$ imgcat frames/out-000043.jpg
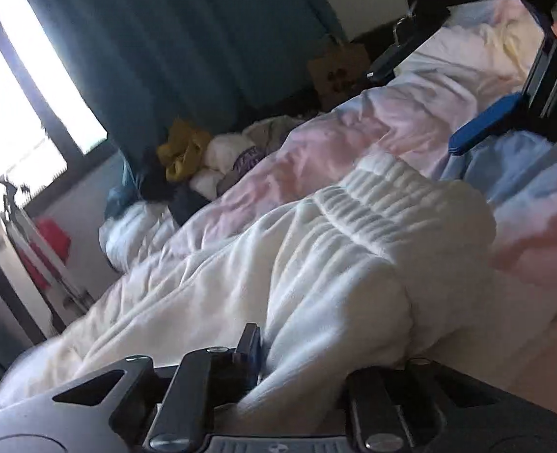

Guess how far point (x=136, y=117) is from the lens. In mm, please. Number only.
1381
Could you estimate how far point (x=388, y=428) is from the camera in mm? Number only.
61
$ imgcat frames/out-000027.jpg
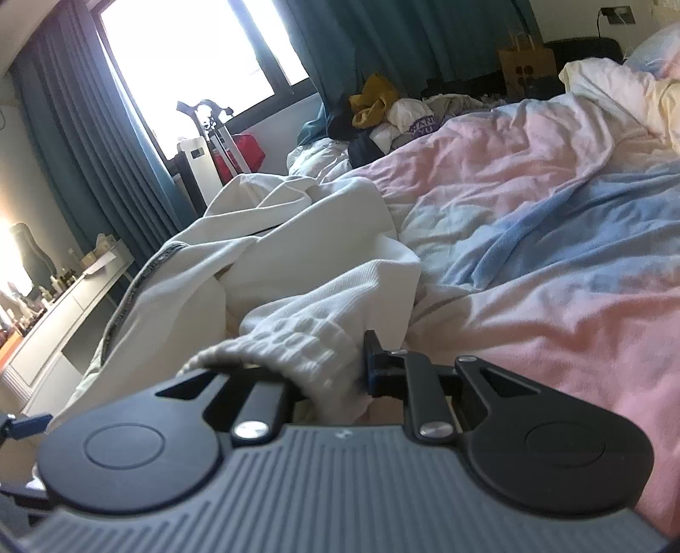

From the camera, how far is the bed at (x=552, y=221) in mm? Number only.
280
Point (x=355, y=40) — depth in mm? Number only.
1173
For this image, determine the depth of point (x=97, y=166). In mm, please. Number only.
1424
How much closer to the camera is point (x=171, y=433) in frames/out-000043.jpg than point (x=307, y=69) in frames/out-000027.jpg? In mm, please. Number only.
1144
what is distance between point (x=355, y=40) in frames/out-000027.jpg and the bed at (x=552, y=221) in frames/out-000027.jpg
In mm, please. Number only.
1349
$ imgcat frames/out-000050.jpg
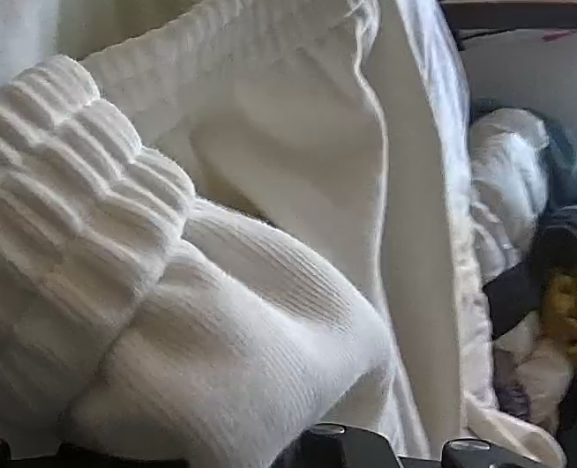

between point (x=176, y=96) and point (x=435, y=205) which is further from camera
point (x=435, y=205)
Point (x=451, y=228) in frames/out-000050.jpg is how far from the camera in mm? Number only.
373
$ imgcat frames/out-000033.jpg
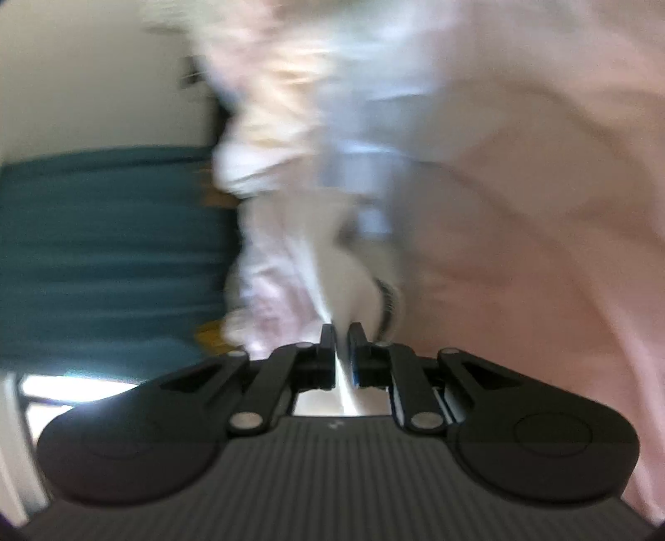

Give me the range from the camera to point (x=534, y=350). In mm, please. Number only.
151
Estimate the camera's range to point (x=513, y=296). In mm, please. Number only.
168
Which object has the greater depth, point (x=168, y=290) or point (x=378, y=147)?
point (x=168, y=290)
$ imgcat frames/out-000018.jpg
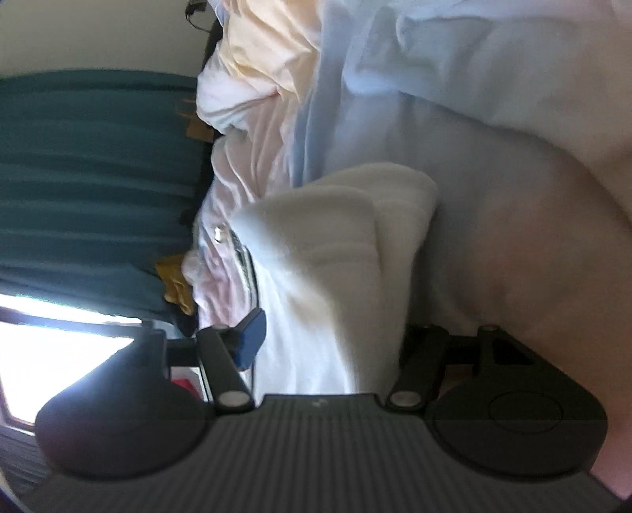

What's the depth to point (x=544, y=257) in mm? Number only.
85
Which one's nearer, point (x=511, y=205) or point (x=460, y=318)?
point (x=511, y=205)
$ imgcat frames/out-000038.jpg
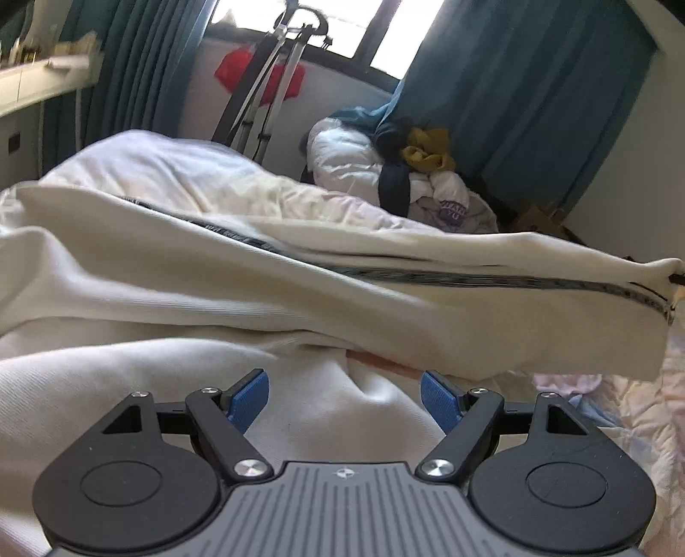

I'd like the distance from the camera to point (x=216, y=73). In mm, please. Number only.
1025
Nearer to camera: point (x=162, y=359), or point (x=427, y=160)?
point (x=162, y=359)
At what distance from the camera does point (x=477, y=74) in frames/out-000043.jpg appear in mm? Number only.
555
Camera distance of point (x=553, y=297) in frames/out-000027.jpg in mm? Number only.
205
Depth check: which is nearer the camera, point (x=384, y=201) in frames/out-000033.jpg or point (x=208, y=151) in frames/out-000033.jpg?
point (x=384, y=201) in frames/out-000033.jpg
